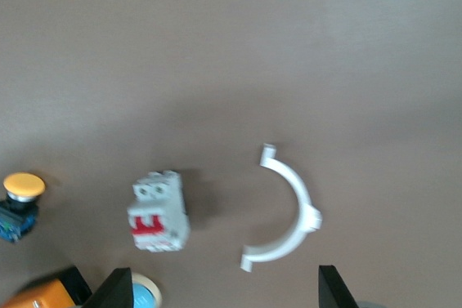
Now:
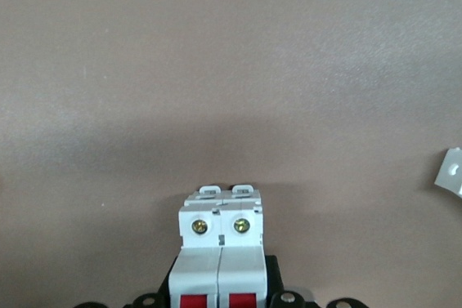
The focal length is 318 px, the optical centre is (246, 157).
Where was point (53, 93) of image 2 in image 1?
[78, 136]
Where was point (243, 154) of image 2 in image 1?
[168, 156]
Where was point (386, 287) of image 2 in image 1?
[247, 214]
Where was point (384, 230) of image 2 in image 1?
[241, 186]
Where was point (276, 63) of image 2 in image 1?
[176, 113]
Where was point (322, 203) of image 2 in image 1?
[209, 176]
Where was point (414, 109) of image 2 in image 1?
[244, 128]
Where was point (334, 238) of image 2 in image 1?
[217, 192]
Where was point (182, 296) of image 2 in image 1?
[134, 216]
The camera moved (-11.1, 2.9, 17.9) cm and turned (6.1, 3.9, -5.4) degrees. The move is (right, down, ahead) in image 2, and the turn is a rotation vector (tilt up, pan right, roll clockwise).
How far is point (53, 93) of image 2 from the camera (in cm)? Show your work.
Same point in image 1: (78, 136)
Lens distortion: small
Corrected for the turn = (78, 136) rotated by (-6.1, -3.9, 5.4) degrees = (51, 152)
Shift in y = 152 − 93 = 59 px
Pixels from centre = 152 − 157 = -5 px
Depth = (focal length × move down − pixels from centre × move ahead) / shift = (318 × 2.9 − (-5) × 17.9) / 59 = (922.2 − (-89.5)) / 59 = 1011.7 / 59 = 17.1 cm
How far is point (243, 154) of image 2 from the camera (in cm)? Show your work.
Same point in image 1: (168, 156)
Lens distortion: small
Corrected for the turn = (168, 156) rotated by (-6.1, -3.9, 5.4) degrees = (143, 182)
Shift in x = 143 − 243 = -100 px
Pixels from centre = 143 − 246 = -103 px
Depth = (focal length × move right − pixels from centre × move ahead) / shift = (318 × (-11.1) − (-103) × 17.9) / (-100) = (-3529.8 − (-1843.7)) / (-100) = -1686.1 / (-100) = 16.9 cm
